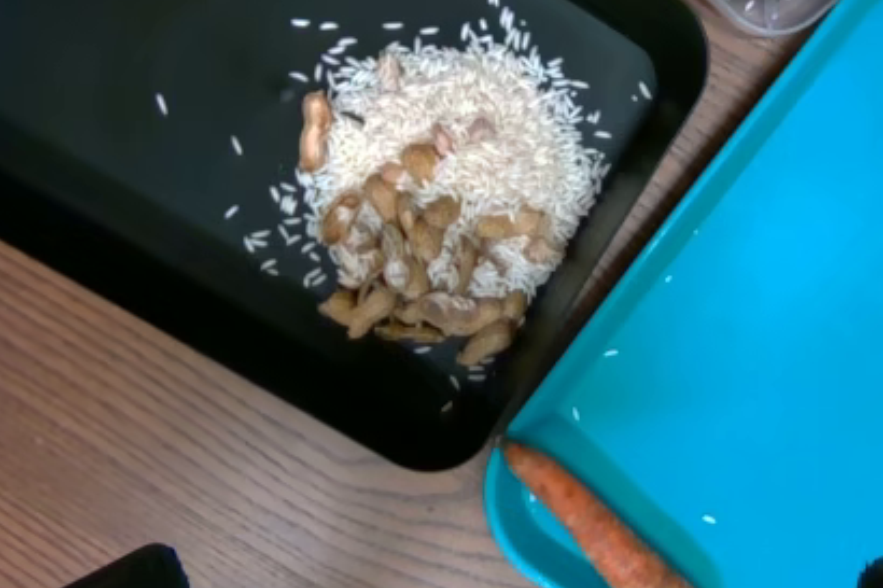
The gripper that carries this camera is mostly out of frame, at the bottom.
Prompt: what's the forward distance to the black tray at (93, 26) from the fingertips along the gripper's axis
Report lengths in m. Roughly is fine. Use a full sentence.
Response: The approach-axis offset between the TCP and the black tray at (93, 26) is 0.22 metres.

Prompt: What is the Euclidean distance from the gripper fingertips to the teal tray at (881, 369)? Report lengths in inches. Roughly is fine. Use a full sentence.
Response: The gap from the gripper tips to the teal tray at (881, 369) is around 9 inches.

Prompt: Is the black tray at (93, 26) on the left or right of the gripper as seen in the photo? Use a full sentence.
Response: To reach the black tray at (93, 26), the hand has to go left.

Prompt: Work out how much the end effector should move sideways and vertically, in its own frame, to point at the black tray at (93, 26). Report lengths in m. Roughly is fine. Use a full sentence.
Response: To center the black tray at (93, 26) on the tool axis, the gripper moves 0.16 metres left and 0.06 metres up.

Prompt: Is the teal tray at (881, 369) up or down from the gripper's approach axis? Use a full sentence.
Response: For pointing at the teal tray at (881, 369), the required vertical shift in the end effector's frame is down.

